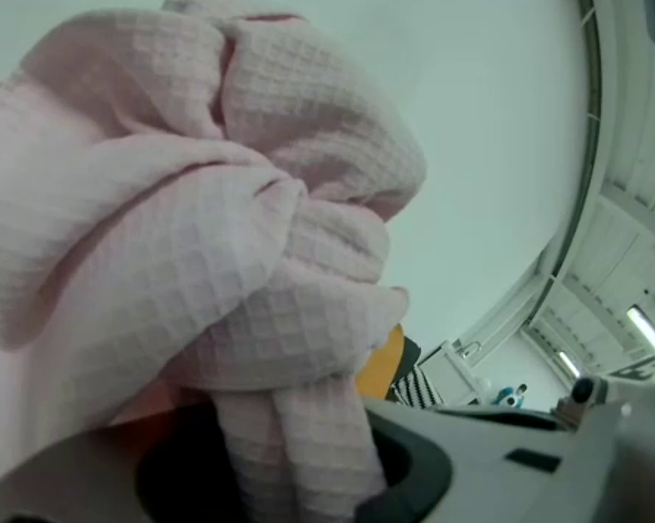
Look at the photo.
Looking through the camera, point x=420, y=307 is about 94.8 centimeters away.
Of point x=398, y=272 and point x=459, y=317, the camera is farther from point x=459, y=317.
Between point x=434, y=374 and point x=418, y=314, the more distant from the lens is point x=434, y=374.
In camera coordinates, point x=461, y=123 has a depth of 53.9 centimeters.
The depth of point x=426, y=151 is 53.7 centimeters.
